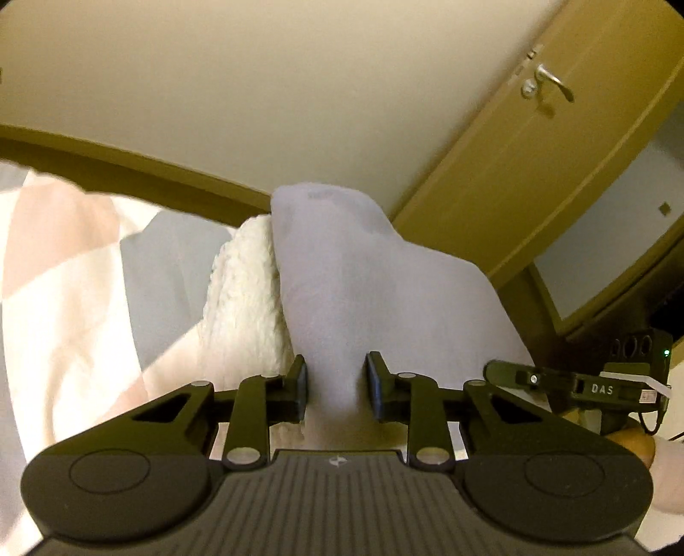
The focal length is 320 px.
pixel (509, 293) camera distance	6.3 feet
pixel (382, 197) depth value	4.3 feet
pixel (330, 21) distance from viewpoint	2.4 feet
Euclidean pixel (131, 323)–pixel (509, 293)	7.0 feet
camera-to-pixel (131, 323) distance	0.8 feet
